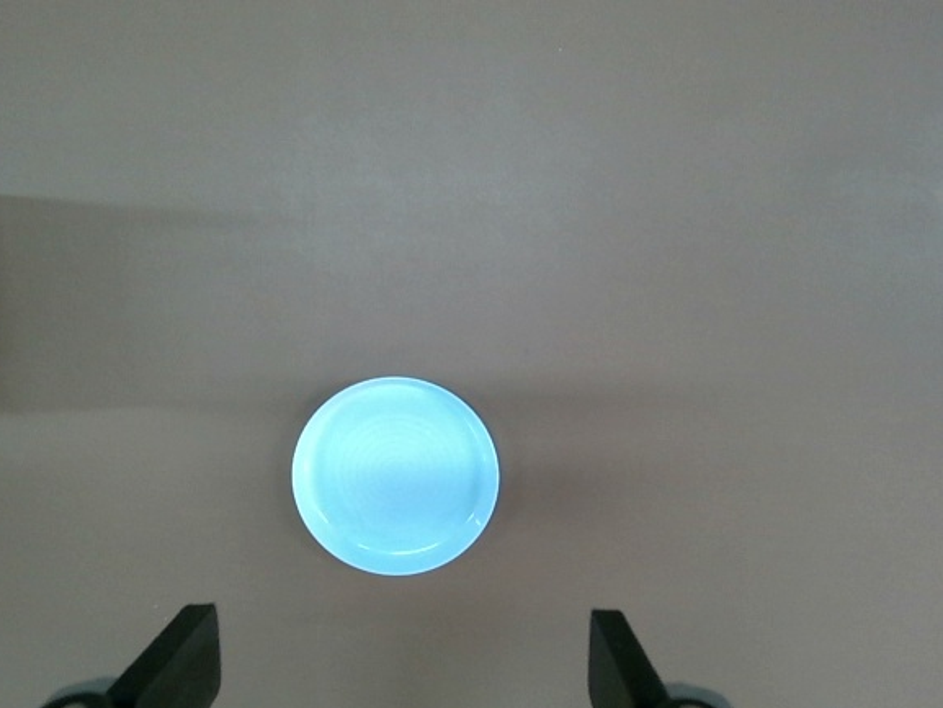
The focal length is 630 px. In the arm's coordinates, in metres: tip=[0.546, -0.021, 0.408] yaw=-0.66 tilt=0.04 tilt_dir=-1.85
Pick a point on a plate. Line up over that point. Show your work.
Plate: pixel (394, 465)
Going straight down, the gripper lands at: (429, 393)
Error right in the image ≈ -0.034 m
Error up in the image ≈ -0.066 m
Image right, in the arm's axes = (cos(yaw), sin(yaw)) = (cos(-0.66), sin(-0.66)) = (0.790, -0.613)
Image up, in the arm's axes = (-sin(yaw), cos(yaw)) = (0.613, 0.790)
Move = error right × image right + error up × image up = -0.034 × (0.790, -0.613) + (-0.066) × (0.613, 0.790) = (-0.067, -0.031) m
New position = tip + move = (0.546, -0.021) + (-0.067, -0.031) = (0.479, -0.052) m
Length of the move = √((-0.067)² + (-0.031)²) = 0.074 m
Lined up before moving (within 0.02 m)? 0.074 ≥ 0.02, so no
